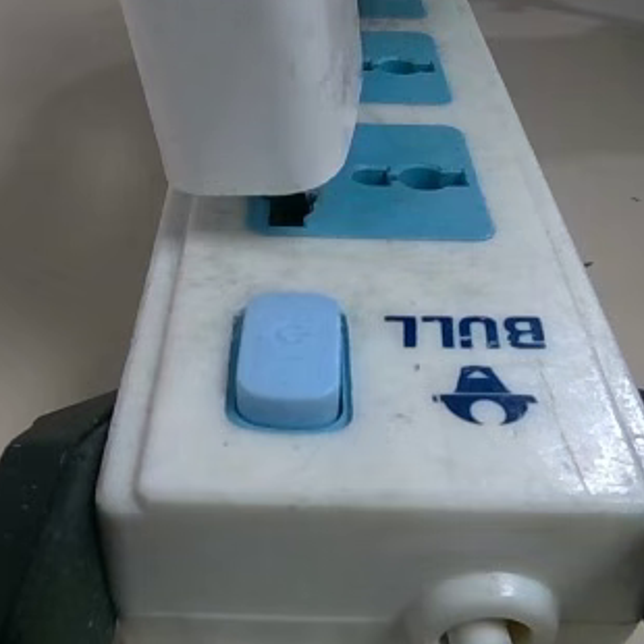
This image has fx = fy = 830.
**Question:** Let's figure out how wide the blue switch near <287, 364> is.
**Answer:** approximately 1.3 centimetres

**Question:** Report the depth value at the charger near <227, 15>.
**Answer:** approximately 8.0 centimetres

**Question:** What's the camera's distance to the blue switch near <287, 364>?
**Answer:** approximately 8.5 centimetres

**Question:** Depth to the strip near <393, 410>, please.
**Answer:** approximately 8.6 centimetres

